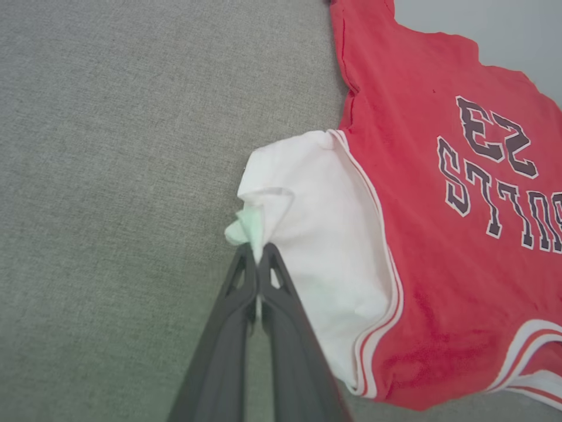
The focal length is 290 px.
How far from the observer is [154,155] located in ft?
0.532

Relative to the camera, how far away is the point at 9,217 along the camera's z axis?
13.2 cm

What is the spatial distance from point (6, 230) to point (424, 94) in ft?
1.008

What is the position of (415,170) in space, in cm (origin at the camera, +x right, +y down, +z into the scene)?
(9.2, -2.8, 20.3)

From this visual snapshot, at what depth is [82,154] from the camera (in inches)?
5.96

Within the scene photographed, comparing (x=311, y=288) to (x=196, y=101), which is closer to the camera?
(x=311, y=288)

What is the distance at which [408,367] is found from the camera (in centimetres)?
15.4

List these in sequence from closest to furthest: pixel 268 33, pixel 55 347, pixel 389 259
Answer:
pixel 55 347, pixel 389 259, pixel 268 33

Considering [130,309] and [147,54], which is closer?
[130,309]

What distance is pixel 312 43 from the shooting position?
0.250 meters

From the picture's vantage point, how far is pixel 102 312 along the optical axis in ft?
0.437

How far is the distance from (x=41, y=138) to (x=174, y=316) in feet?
0.408

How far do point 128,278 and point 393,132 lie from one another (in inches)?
7.60

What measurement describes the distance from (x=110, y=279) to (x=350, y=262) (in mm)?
124

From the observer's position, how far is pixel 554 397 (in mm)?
183

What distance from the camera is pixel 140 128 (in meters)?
0.166

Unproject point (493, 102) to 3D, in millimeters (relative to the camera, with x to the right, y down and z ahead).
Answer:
(207, -106, 286)

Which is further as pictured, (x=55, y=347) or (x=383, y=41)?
(x=383, y=41)

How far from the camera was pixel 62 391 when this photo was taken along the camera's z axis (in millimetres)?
120

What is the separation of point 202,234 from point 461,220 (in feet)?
0.572

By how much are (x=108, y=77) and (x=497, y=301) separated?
11.03 inches

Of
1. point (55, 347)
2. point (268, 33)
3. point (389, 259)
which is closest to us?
point (55, 347)

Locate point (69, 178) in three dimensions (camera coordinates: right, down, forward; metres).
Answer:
(-0.114, -0.017, 0.146)
